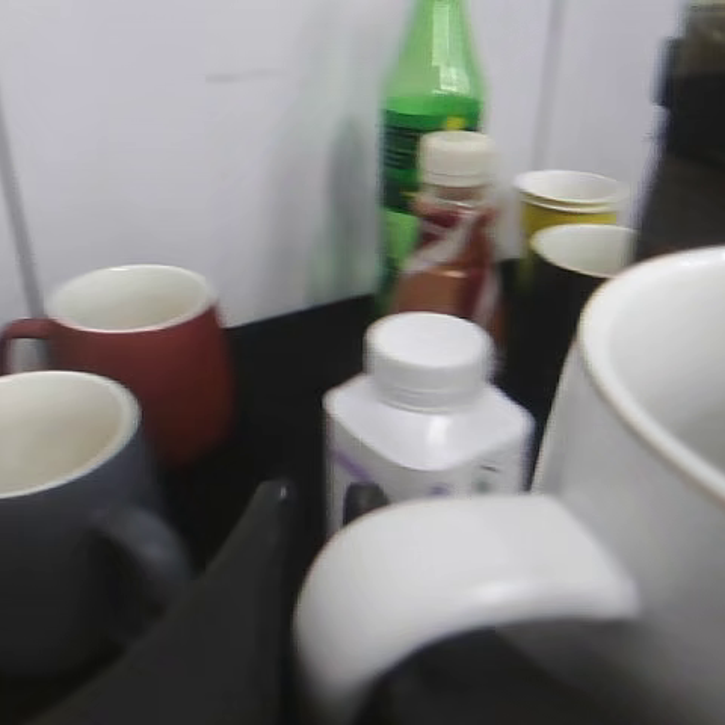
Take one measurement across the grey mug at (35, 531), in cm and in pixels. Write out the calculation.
Real span ≈ 11.1 cm
Edges: (9, 374), (58, 671)
Span in the image = √((58 - 9)² + (671 - 374)²) = 301 px
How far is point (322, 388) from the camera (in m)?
0.43
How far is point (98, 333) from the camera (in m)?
0.33
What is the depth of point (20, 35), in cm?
38.3
